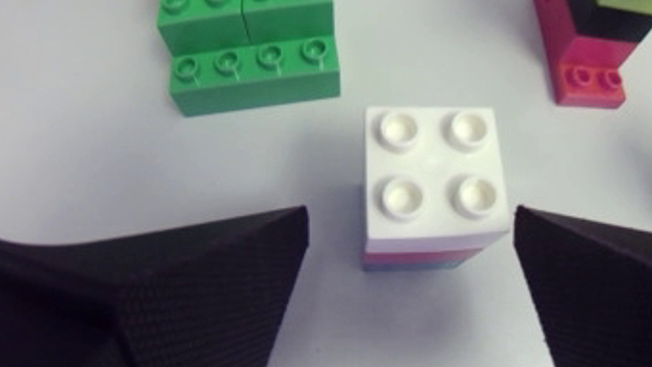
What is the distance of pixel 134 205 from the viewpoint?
6.10 inches

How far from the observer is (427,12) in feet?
0.583

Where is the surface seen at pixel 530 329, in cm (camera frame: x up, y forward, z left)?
(-5.3, 13.2, -6.6)

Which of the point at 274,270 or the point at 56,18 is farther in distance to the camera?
the point at 56,18

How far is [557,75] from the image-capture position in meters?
0.157

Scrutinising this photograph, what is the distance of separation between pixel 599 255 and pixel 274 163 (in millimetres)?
114

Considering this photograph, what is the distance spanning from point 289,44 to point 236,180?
52 mm

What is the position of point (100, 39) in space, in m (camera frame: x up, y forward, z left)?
(0.062, 0.183, 0.112)

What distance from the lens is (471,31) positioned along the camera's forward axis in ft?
0.567

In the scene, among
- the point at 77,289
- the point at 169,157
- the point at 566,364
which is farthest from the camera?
the point at 169,157

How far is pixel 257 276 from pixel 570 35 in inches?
5.57

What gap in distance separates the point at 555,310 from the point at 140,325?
8.5cm

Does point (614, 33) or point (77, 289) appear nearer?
point (77, 289)

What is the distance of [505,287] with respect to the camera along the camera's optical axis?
138 mm

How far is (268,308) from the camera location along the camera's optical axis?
0.347 ft

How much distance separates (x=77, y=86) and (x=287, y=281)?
13.6cm

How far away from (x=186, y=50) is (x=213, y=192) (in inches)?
2.01

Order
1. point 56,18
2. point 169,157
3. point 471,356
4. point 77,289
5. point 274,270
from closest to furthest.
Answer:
point 77,289
point 274,270
point 471,356
point 169,157
point 56,18

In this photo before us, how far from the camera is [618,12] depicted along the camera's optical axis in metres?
0.120

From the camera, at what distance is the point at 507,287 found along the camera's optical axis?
13.8 cm

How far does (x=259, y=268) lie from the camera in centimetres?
9.9

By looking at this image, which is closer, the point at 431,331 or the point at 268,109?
the point at 431,331

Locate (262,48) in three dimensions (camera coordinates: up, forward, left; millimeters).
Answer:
(46, 147, 23)
